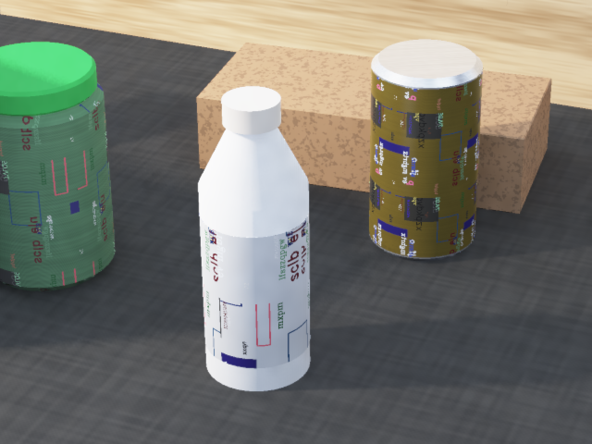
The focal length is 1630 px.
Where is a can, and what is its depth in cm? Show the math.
Pixel: (425, 148)
Opposite edges: (423, 260), (427, 40)
Apparent size = sqrt((427 - 423)^2 + (260 - 40)^2) = 220 px
Actual size ≈ 13.3 cm
Distance = focal length * actual size / apparent size = 1630 * 13.3 / 220 = 98.5 cm
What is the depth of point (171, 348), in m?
0.914
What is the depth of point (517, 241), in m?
1.014
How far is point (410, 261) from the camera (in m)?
0.995
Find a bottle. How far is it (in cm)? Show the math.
Pixel: (254, 249)
Opposite edges: (252, 86), (256, 390)
Apparent size = sqrt((256 - 252)^2 + (390 - 86)^2) = 304 px
Actual size ≈ 16.6 cm
Distance = focal length * actual size / apparent size = 1630 * 16.6 / 304 = 89.0 cm
